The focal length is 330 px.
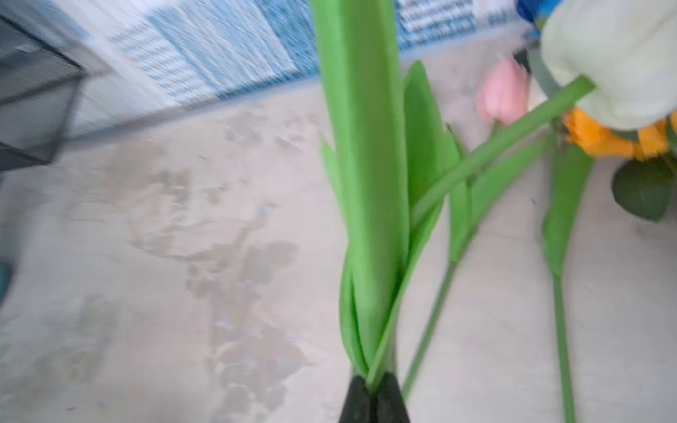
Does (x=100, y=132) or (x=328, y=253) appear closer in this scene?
(x=328, y=253)

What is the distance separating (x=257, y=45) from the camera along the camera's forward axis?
39.6cm

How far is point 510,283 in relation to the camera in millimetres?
210

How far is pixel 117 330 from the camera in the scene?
0.366 metres

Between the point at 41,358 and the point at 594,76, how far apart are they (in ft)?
1.788

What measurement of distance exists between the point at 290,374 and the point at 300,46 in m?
0.321

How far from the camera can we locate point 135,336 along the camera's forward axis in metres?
0.351

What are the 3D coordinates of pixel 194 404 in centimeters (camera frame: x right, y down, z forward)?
(-11.8, 15.1, 29.0)

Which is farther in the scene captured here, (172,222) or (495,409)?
(172,222)

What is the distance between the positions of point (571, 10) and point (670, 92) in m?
0.038

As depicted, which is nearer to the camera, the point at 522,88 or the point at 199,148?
the point at 522,88

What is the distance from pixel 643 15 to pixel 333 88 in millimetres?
97

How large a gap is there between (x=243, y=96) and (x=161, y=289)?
0.239 m

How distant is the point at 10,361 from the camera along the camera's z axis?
42.6 centimetres

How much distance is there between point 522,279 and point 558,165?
8.2cm

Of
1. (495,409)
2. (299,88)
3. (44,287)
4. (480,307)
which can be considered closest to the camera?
(495,409)

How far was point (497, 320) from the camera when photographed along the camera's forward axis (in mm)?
207

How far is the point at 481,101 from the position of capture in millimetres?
236

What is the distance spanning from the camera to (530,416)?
18.1 centimetres

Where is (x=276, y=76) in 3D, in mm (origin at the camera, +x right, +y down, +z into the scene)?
(-76, -161, 432)

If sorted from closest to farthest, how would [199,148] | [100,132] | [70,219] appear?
1. [199,148]
2. [70,219]
3. [100,132]

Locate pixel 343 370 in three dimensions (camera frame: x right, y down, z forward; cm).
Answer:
(0.5, 10.8, 24.1)

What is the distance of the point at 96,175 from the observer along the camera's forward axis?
50.8 cm
